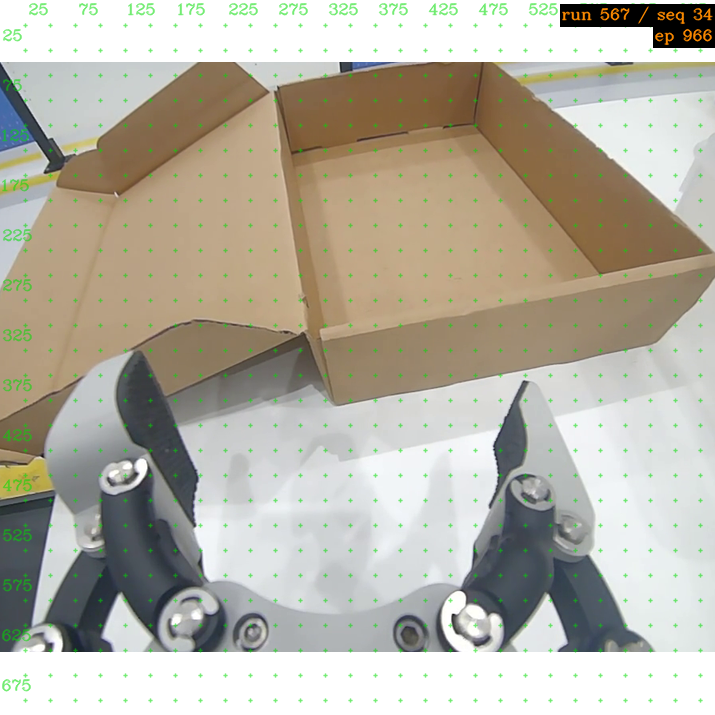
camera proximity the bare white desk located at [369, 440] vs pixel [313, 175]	the bare white desk located at [369, 440]
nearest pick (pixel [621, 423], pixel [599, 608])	pixel [599, 608]
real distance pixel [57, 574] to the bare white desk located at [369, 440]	8 in
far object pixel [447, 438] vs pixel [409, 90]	pixel [409, 90]
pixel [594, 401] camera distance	9 in
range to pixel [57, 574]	7 in
